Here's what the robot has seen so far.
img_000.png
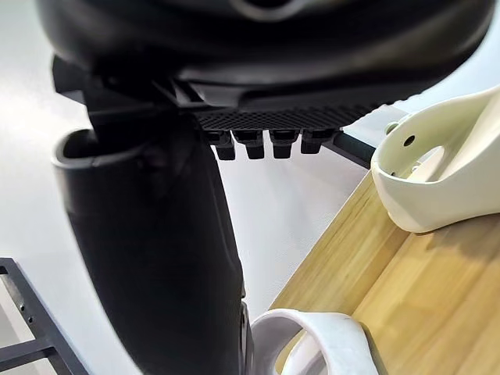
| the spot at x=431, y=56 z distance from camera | 5.4 centimeters |
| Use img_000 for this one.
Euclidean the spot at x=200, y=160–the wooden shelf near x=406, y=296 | 17.9 centimeters |
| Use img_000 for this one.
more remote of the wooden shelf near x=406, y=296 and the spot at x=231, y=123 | the wooden shelf near x=406, y=296 |
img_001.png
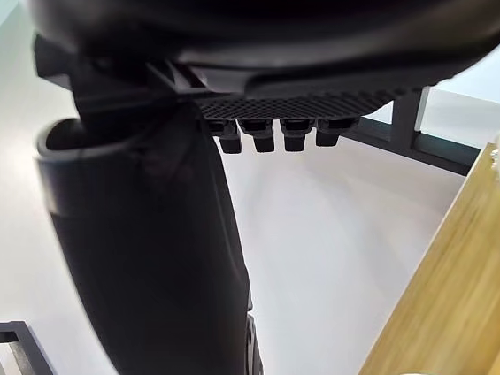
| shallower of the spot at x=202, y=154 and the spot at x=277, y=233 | the spot at x=202, y=154 |
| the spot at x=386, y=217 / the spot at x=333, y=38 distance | 25.6 centimeters |
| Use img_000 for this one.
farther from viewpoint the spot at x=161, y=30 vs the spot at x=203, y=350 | the spot at x=203, y=350 |
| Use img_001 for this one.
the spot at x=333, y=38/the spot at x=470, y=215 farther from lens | the spot at x=470, y=215 |
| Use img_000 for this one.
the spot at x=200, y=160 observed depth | 6.7 centimeters |
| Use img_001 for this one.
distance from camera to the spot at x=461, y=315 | 16.7 centimeters |
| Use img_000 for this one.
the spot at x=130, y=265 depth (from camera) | 5.6 centimeters |
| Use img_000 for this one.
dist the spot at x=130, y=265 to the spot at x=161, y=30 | 5.2 centimeters |
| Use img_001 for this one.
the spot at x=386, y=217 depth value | 26.2 centimeters |
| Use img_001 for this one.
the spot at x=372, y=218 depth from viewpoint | 26.8 centimeters |
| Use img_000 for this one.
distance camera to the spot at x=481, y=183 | 12.5 centimeters |
